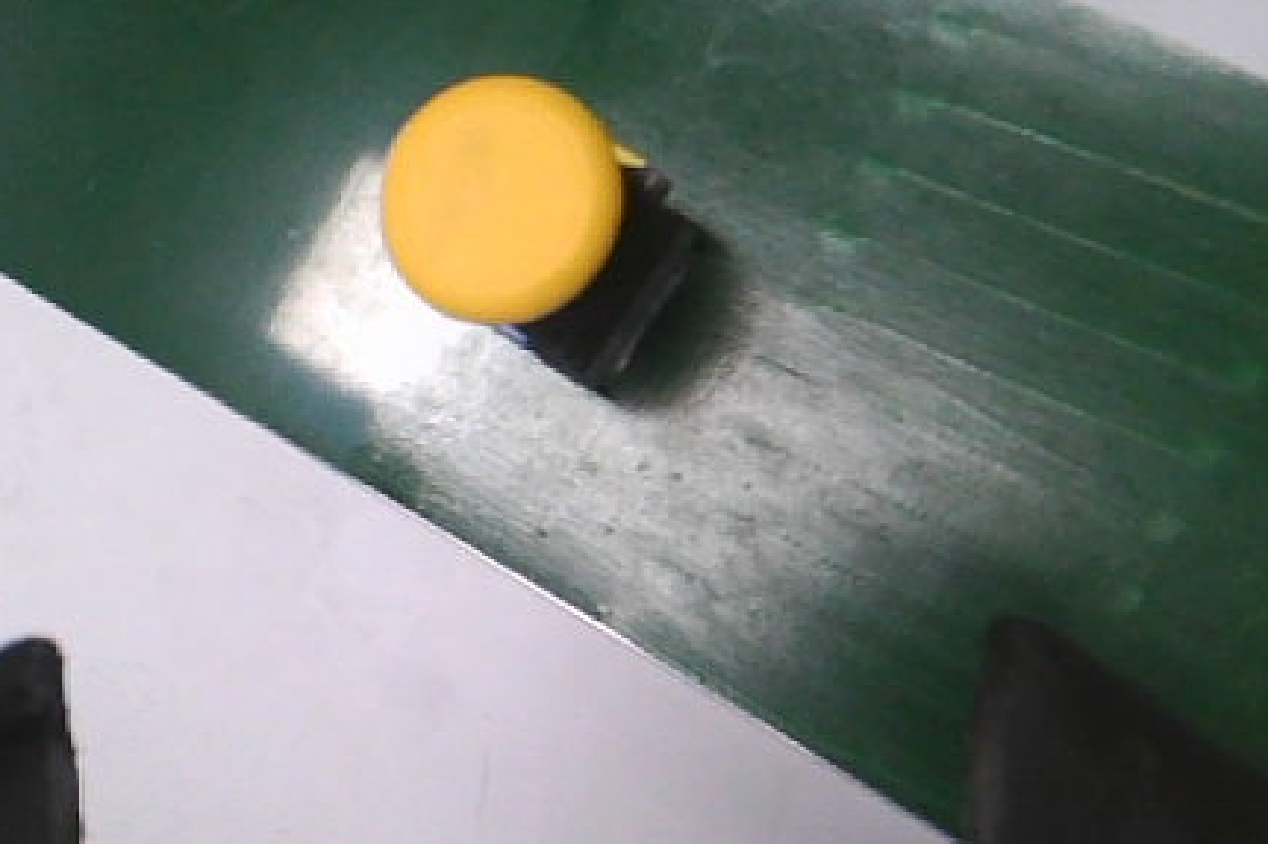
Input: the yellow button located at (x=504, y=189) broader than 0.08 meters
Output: no
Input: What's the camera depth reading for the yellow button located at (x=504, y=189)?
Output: Estimated at 0.211 meters.
